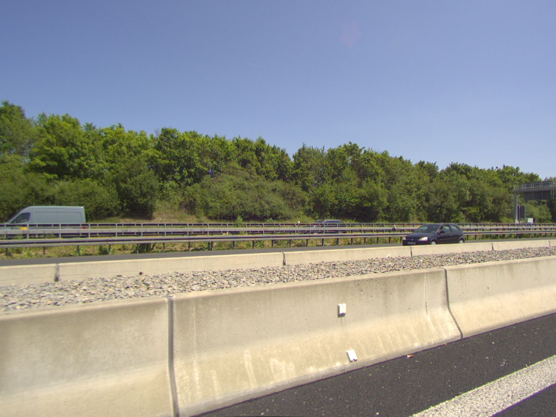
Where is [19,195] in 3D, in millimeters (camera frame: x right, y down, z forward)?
(-23775, -1189, 30731)

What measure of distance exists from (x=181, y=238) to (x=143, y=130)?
97.1 ft

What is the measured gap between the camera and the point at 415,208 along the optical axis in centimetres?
6394

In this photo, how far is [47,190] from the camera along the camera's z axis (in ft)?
104

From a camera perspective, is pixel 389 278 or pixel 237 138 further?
pixel 237 138

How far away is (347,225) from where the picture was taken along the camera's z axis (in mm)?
24558

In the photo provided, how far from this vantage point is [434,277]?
436 cm

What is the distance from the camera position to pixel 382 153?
2546 inches

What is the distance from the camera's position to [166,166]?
42.6 m

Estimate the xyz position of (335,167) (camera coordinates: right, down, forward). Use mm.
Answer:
(9069, -6310, 54937)

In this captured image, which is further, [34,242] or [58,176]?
[58,176]

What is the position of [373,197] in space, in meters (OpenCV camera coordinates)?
(14.61, -1.63, 53.08)

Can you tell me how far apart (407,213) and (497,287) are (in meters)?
57.9

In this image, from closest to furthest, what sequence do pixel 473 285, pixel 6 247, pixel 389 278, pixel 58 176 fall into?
pixel 389 278
pixel 473 285
pixel 6 247
pixel 58 176

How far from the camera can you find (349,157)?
58.9m

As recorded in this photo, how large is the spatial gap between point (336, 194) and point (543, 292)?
4634 centimetres

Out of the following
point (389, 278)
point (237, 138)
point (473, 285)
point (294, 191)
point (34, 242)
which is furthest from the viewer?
point (237, 138)

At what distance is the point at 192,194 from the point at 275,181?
521 inches

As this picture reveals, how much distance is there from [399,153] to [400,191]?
1317 cm

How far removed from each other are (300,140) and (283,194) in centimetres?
1201

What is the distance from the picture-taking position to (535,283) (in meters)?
5.73

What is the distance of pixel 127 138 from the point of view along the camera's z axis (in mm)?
39786

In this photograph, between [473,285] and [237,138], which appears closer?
[473,285]
